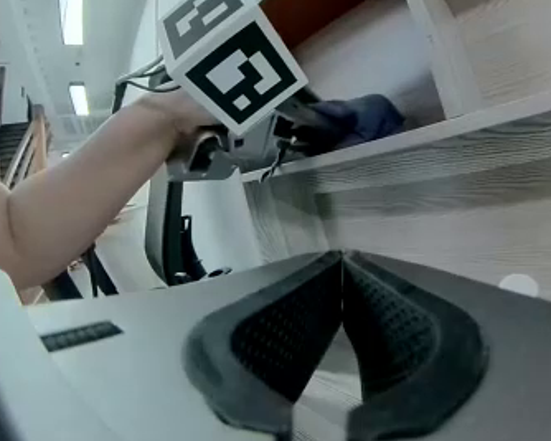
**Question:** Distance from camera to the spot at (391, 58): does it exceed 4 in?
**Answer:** yes

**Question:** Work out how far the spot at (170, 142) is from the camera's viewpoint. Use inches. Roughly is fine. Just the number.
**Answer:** 8

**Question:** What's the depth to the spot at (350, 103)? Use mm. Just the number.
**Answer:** 237

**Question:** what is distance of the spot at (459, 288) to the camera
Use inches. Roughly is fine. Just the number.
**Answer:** 3

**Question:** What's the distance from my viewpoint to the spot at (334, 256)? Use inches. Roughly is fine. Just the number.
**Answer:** 4

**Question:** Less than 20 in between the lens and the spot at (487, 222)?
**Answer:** yes

